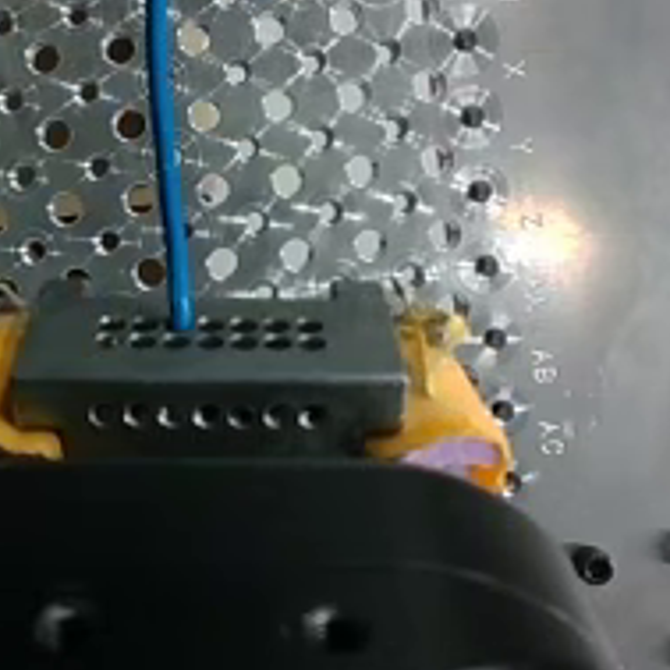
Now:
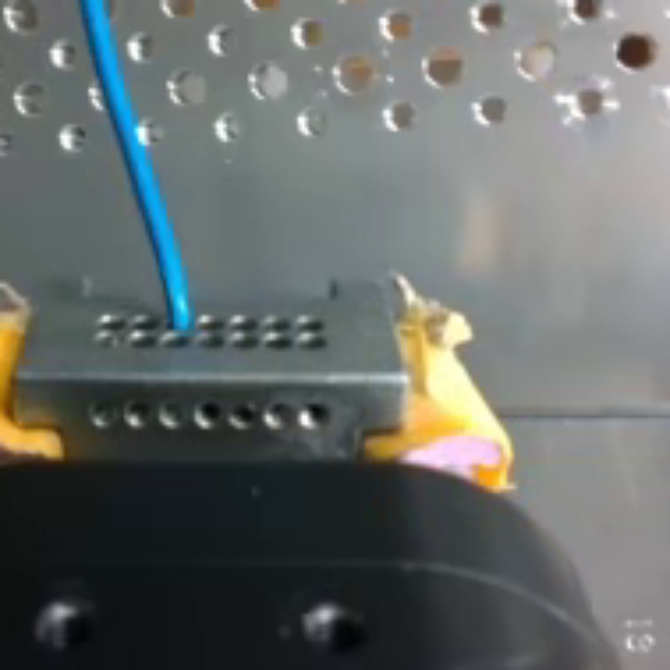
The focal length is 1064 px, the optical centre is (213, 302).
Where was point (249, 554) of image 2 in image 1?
on the gripper
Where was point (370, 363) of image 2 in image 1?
moved
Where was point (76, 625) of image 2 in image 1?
on the gripper
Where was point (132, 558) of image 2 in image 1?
on the gripper
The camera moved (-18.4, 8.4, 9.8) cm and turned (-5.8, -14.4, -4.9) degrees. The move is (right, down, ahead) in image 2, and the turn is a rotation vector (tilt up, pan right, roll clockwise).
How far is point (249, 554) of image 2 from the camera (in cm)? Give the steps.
In image 1: it moves with the camera, so can't triangulate
Depth ≈ 8.0 cm
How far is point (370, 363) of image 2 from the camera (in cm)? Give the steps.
In image 1: it moved, so can't triangulate
Depth ≈ 11.7 cm
